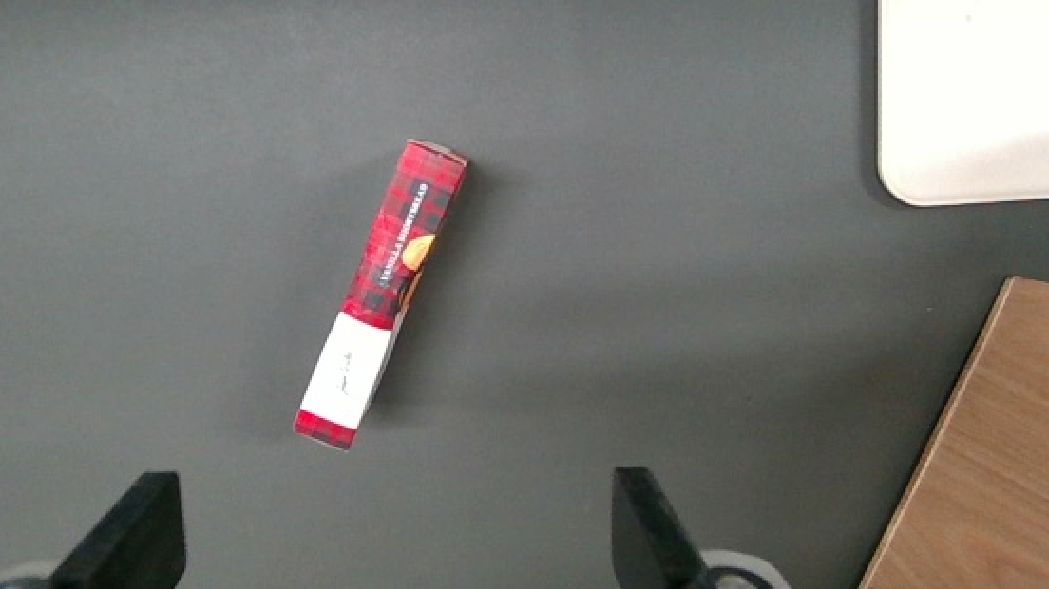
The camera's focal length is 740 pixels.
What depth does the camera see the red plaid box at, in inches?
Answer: 18.7
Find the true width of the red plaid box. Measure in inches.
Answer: 1.5
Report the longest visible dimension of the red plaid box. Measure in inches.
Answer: 8.4
